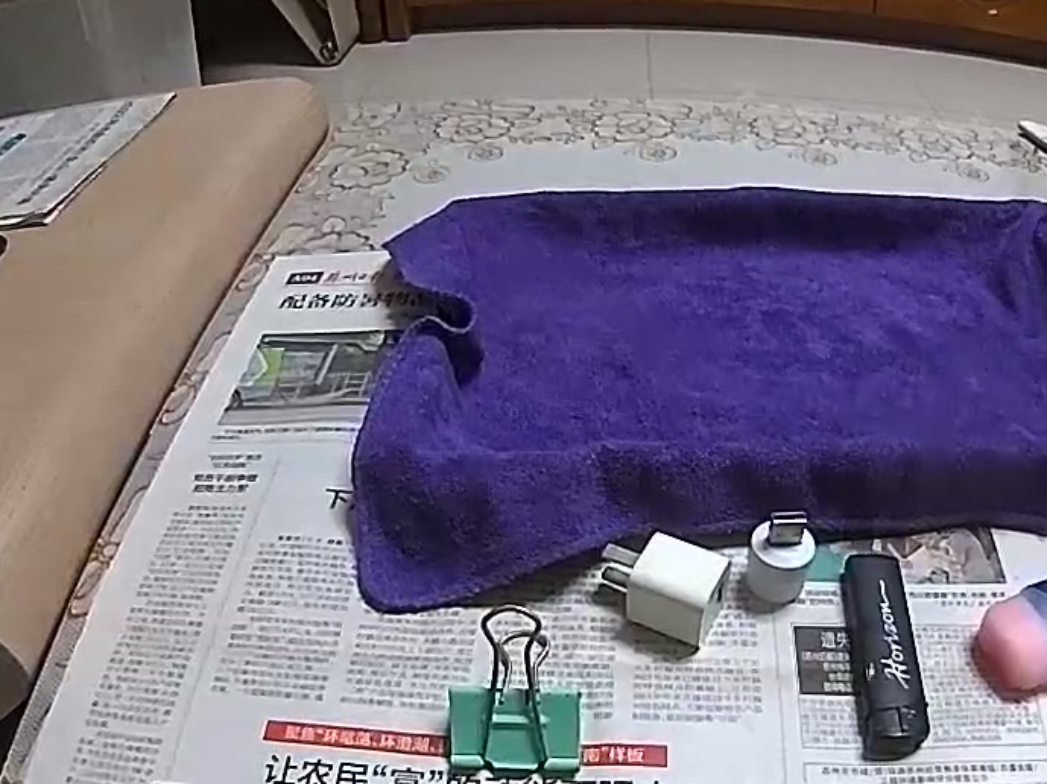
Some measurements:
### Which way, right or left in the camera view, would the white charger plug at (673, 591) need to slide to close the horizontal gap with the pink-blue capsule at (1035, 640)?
right

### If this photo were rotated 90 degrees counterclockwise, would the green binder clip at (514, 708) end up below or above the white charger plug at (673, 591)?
below

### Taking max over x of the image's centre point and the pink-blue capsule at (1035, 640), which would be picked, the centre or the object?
the object

